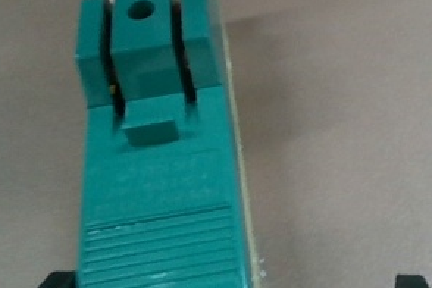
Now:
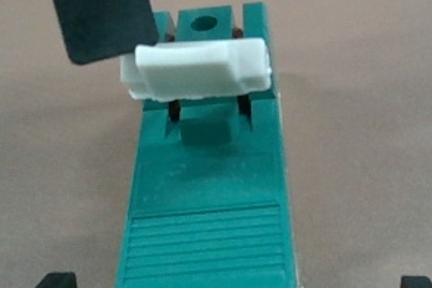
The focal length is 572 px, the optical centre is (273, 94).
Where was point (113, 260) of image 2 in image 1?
[77, 256]
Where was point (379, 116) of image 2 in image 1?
[332, 79]
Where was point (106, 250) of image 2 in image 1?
[69, 245]
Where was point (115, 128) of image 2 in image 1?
[66, 111]
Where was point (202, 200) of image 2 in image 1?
[153, 206]
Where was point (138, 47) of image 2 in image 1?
moved
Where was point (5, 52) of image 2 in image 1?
out of view
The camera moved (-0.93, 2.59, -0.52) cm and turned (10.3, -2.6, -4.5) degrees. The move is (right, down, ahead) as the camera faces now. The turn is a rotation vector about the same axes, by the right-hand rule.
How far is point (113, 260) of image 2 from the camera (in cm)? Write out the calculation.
In image 1: (77, 256)
Lens distortion: small
Without the rotation = (77, 256) rotated by (-10.3, 2.6, 4.5) degrees = (77, 354)
Disparity in y = 354 - 260 = 94 px
Pixels from centre = 354 - 94 = 260 px
Depth = (focal length * move down - pixels from centre * move ahead) / disparity = (572 * 2.59 - 260 * (-0.52)) / 94 = (1481.48 - (-135.2)) / 94 = 1616.68 / 94 = 17.2 cm
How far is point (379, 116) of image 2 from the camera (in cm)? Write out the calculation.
In image 1: (332, 79)
Lens distortion: small
Without the rotation = (332, 79) rotated by (-10.3, 2.6, 4.5) degrees = (356, 188)
Disparity in y = 188 - 116 = 72 px
Pixels from centre = 188 - 94 = 94 px
Depth = (focal length * move down - pixels from centre * move ahead) / disparity = (572 * 2.59 - 94 * (-0.52)) / 72 = (1481.48 - (-48.88)) / 72 = 1530.36 / 72 = 21.3 cm
